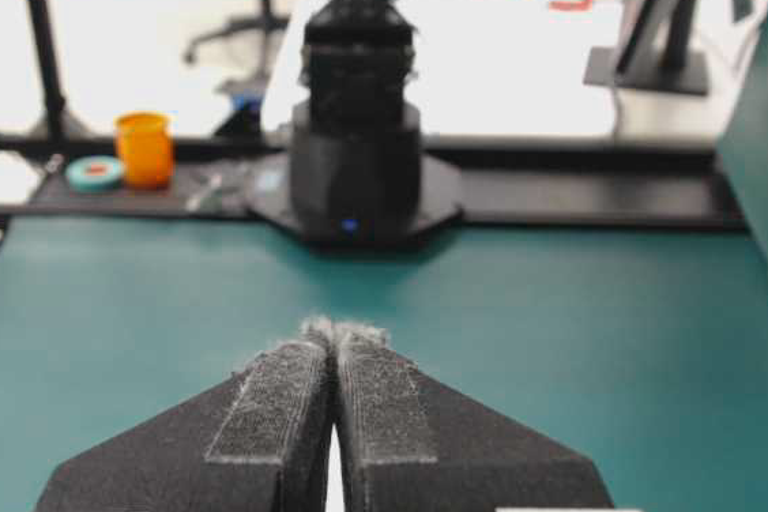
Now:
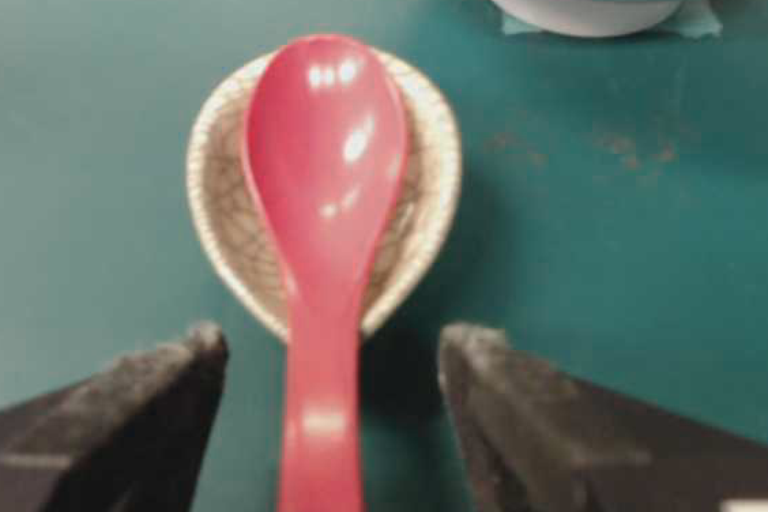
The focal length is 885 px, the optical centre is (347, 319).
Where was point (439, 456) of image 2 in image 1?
out of view
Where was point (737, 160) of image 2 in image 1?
out of view
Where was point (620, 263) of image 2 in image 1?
out of view
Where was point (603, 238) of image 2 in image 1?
out of view
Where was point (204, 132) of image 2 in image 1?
out of view
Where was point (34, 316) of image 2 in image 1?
out of view
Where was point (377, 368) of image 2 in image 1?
out of view
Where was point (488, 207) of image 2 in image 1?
out of view
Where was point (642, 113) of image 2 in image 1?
out of view
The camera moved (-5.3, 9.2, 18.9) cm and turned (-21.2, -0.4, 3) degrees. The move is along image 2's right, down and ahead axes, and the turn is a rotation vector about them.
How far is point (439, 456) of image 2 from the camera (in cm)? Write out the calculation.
In image 1: out of view, so can't triangulate
Estimated depth ≈ 19.0 cm
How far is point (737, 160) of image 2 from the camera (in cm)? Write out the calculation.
In image 1: out of view, so can't triangulate
Estimated depth ≈ 23.8 cm
